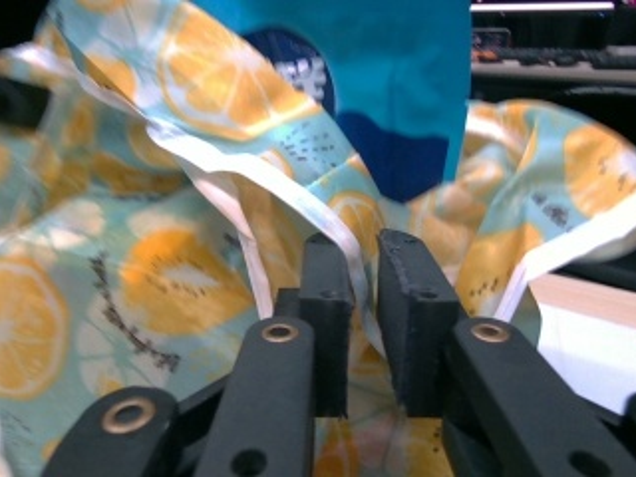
Input: The spot at pixel (420, 406) closer than 5.5 cm to the lens? Answer in JSON.
Output: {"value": false}
Input: What distance is there between the spot at pixel (420, 406) and the spot at pixel (364, 247)? Answer in centimetres. Answer in JSON.
Output: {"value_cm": 4.5}
Input: Depth to the spot at pixel (595, 34), please. Answer in centimetres. Answer in JSON.
Output: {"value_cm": 158.9}
Input: Find the distance between the spot at pixel (573, 307) and the camera. Answer in centimetres. Answer in JSON.
Output: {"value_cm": 39.3}
Input: Let me check the distance from the spot at pixel (573, 307) to the spot at pixel (305, 48). Answer in centimetres. Answer in JSON.
Output: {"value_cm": 35.6}
